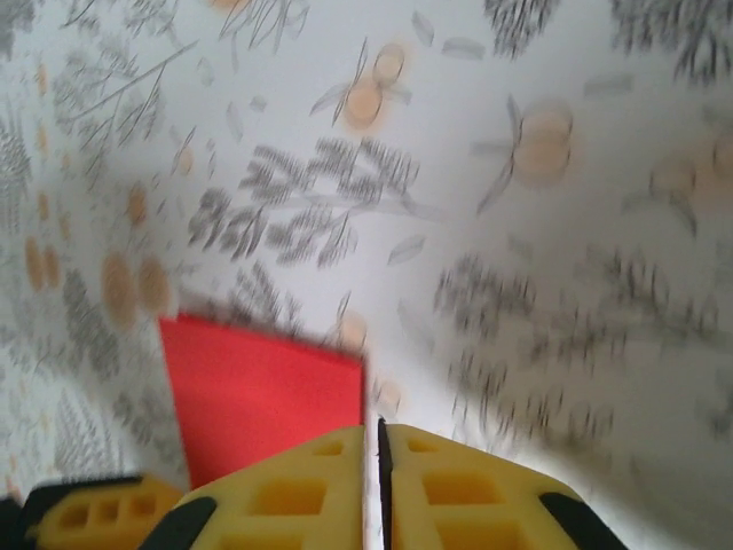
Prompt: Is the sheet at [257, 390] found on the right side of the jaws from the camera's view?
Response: No

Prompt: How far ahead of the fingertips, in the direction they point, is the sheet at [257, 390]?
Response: 2.1 in in the pointing direction.

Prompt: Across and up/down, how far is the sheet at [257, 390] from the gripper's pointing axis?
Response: The gripper should go 1.6 in to the left and 1.2 in down.

